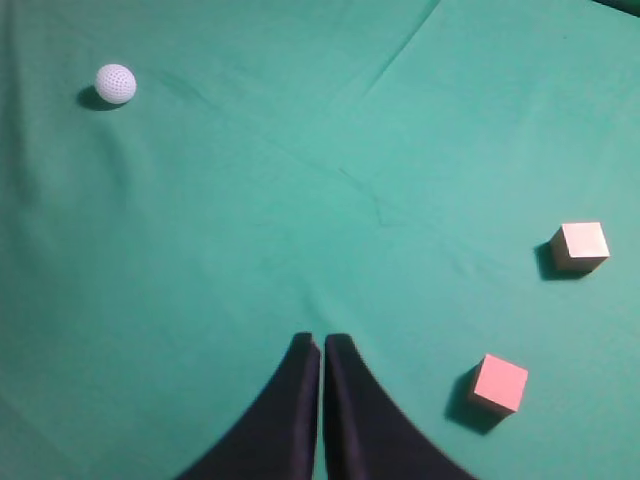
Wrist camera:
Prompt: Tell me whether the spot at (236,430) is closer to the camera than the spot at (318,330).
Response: Yes

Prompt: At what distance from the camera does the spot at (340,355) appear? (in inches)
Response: About 4.0 inches

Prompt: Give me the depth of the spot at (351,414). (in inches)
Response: About 3.2 inches

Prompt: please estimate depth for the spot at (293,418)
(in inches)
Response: About 3.1 inches

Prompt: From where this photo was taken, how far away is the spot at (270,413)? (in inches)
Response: About 3.2 inches

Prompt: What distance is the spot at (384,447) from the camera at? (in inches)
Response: About 2.8 inches

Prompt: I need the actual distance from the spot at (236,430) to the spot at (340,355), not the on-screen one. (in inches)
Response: About 1.2 inches

